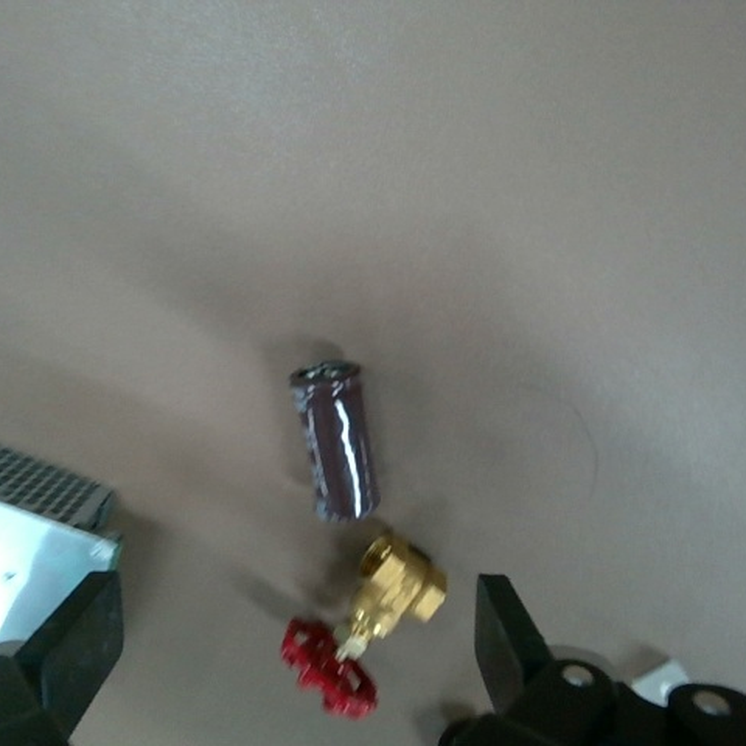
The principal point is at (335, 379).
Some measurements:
Give the coordinates of the electrolytic capacitor relative to where the fingertips meet when the gripper is closed, in m, camera axes x forward, y right, z down. Answer: (0.071, 0.006, -0.059)
From the gripper's fingertips, what is the position of the red handle, in m? Axes: x forward, y right, z down. Answer: (0.095, 0.015, 0.071)
